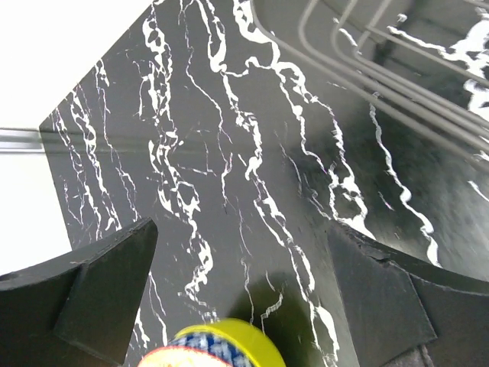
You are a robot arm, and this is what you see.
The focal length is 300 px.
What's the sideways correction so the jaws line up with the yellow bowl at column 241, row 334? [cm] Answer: 0.1 to the left
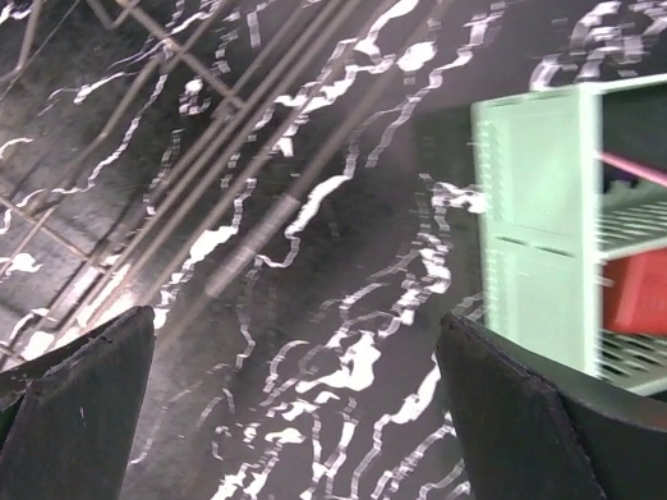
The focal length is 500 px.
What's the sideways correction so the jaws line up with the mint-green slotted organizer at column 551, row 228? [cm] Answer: 13.7 to the right
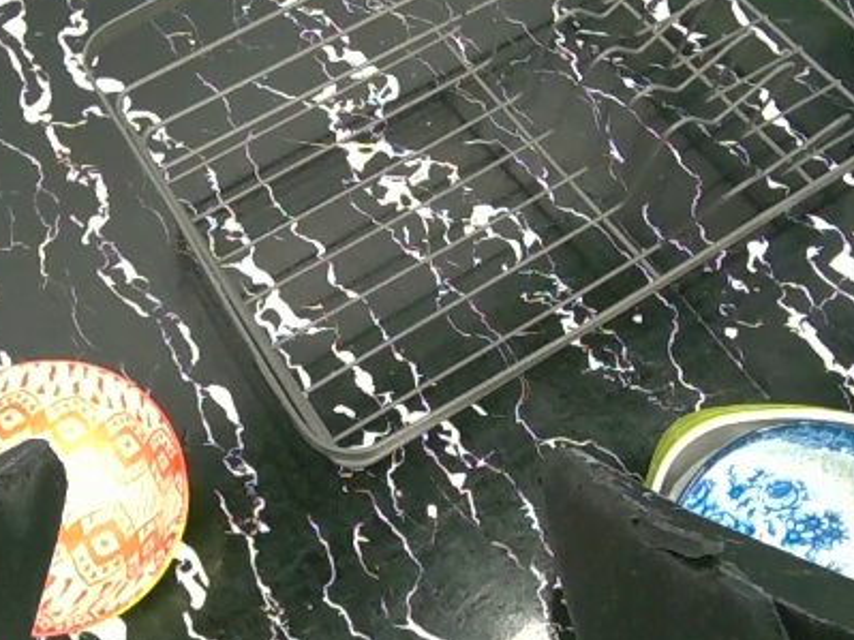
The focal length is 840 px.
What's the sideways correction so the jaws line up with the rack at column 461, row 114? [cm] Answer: 9.0 to the right
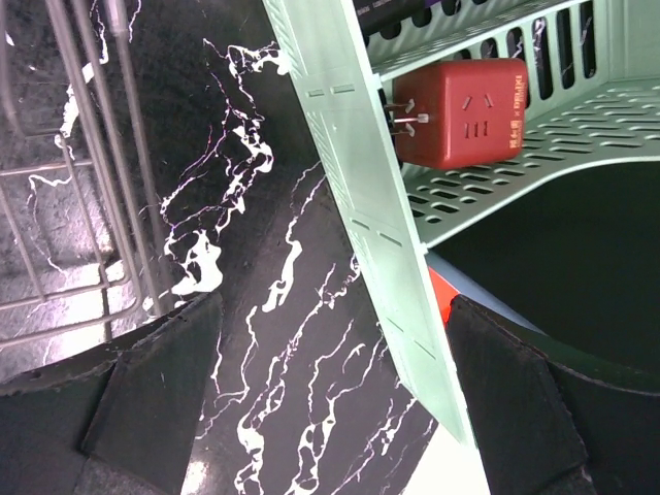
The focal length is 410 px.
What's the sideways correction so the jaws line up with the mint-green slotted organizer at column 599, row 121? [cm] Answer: 17.7 to the right
